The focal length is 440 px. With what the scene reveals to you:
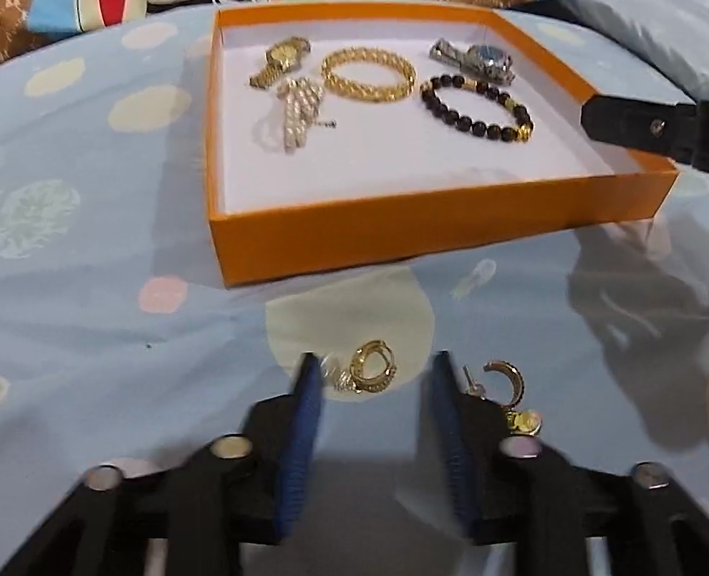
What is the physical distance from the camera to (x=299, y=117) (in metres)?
0.212

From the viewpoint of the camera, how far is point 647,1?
0.396 meters

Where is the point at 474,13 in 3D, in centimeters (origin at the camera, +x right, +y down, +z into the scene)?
(9.0, -20.7, 28.0)

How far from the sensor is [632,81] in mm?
303

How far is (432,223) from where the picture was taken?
0.482ft

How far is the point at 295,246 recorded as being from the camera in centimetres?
14.0

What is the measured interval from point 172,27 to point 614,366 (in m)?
0.366

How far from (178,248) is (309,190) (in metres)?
0.060

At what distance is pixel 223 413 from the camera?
12.5 centimetres

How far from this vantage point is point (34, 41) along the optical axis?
0.989 feet

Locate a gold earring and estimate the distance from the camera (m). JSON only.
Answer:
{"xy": [367, 368], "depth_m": 0.137}

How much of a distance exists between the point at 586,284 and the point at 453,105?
13.4 cm

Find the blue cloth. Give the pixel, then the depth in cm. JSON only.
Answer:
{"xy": [51, 329], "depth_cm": 13.3}

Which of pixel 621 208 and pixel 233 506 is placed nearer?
pixel 233 506

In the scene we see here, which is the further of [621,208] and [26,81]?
[26,81]

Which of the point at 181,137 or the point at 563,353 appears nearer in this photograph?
the point at 563,353

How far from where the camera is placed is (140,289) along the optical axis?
148mm

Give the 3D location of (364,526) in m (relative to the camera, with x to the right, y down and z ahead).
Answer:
(0.002, 0.066, 0.109)

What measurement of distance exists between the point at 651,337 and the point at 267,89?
0.230m
